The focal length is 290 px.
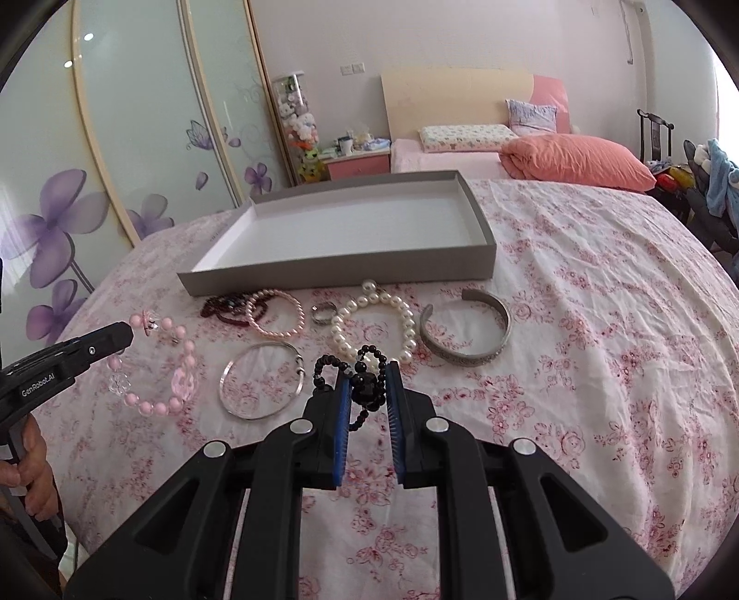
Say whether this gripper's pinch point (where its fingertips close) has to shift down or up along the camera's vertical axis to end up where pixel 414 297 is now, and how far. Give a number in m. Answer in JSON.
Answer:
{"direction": "up", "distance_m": 0.039}

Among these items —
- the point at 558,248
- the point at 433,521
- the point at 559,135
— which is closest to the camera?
the point at 433,521

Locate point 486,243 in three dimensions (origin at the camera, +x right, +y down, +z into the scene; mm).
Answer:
(104, -50, 234)

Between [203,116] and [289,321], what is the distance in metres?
1.614

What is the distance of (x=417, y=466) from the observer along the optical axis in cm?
6.1

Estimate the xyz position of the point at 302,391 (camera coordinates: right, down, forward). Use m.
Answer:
(-0.044, 0.061, 0.179)

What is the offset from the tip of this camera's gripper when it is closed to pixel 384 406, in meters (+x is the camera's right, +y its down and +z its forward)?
(0.008, 0.027, 0.032)

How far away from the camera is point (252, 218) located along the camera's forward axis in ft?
1.382

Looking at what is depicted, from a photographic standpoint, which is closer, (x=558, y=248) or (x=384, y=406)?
(x=384, y=406)

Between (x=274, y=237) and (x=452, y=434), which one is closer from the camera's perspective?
(x=452, y=434)

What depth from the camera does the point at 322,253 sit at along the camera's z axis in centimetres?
30.3

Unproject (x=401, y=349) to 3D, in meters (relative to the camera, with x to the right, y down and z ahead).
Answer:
(0.022, 0.034, 0.193)

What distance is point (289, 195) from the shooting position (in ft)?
1.346

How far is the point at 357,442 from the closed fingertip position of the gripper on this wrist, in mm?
48

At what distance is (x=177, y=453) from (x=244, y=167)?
182.2 cm

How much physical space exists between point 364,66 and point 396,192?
2000 mm

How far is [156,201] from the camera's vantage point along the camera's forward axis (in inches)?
36.51

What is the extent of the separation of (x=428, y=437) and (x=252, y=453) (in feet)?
0.159

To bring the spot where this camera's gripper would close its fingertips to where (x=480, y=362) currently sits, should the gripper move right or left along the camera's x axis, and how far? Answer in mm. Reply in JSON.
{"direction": "right", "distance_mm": 70}

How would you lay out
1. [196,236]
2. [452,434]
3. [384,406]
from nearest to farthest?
[452,434], [384,406], [196,236]

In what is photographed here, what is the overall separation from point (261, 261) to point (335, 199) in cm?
15.6

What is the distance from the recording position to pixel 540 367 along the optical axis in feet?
0.519

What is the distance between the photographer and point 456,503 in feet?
0.147

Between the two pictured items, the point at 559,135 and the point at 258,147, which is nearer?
the point at 559,135

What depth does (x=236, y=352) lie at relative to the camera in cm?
21.5

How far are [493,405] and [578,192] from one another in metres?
0.399

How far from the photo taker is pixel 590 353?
0.149 m
